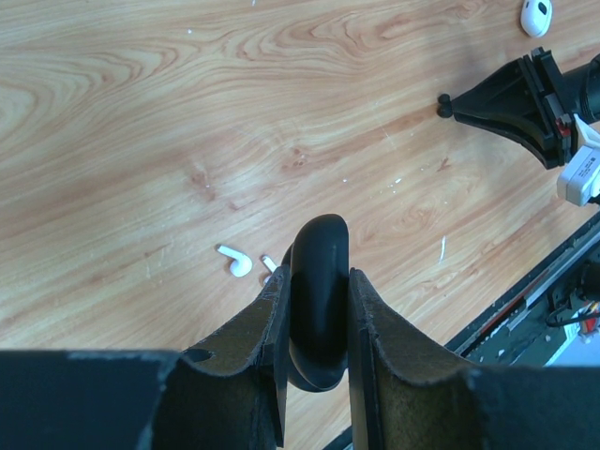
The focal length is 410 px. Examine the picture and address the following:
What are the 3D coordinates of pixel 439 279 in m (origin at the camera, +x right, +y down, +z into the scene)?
(0.165, 0.065, 0.471)

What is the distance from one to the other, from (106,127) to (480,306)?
18.27 inches

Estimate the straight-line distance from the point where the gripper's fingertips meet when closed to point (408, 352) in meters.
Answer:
0.073

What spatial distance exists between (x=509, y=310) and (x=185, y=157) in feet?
1.566

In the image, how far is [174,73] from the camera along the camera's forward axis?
316 mm

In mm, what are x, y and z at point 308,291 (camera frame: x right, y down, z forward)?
(3, 23, 143)

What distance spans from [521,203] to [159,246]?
0.477 m

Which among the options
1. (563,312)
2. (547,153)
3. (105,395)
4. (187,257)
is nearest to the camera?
(105,395)

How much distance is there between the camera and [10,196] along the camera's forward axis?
0.270 m

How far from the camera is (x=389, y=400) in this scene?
6.3 centimetres

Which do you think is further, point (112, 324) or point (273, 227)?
point (273, 227)

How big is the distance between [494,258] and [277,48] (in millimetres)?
379

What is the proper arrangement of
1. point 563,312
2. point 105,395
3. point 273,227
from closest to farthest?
point 105,395, point 273,227, point 563,312

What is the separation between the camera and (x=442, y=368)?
2.69 inches

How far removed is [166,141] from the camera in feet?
1.035

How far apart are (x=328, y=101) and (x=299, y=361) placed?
0.293 metres

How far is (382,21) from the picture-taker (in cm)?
41.0

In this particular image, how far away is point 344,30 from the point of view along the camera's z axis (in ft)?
1.275

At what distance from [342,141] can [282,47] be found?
0.329ft

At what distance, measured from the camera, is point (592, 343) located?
2.174 feet

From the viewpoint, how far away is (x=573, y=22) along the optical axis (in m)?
0.588

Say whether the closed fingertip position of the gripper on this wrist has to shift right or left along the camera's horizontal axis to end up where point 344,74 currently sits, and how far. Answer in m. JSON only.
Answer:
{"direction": "right", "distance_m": 0.036}

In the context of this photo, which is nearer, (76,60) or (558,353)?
(76,60)

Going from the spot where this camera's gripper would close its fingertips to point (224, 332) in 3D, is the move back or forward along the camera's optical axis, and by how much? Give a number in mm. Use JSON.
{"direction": "back", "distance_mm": 58}

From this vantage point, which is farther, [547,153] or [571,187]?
[547,153]

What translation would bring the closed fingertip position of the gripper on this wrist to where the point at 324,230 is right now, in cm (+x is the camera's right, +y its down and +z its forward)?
(0.2, -1.7, 0.4)

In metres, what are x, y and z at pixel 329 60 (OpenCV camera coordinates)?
(0.028, -0.155, 0.383)
